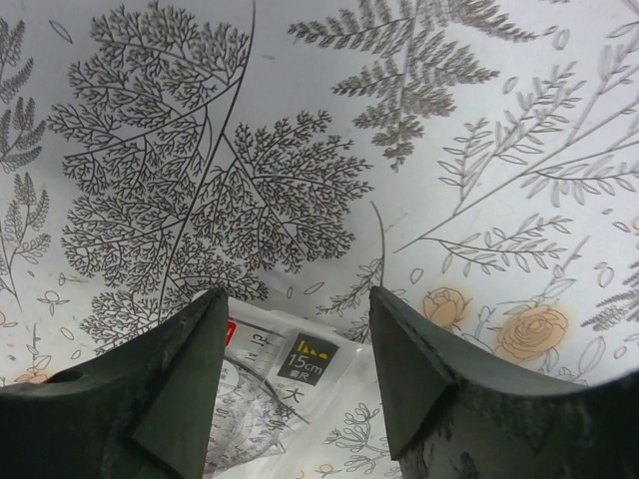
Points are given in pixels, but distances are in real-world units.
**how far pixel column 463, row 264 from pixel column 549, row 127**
54 millimetres

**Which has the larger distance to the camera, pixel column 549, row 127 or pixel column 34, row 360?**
Pixel column 34, row 360

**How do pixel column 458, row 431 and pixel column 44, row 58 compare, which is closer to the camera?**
Pixel column 458, row 431

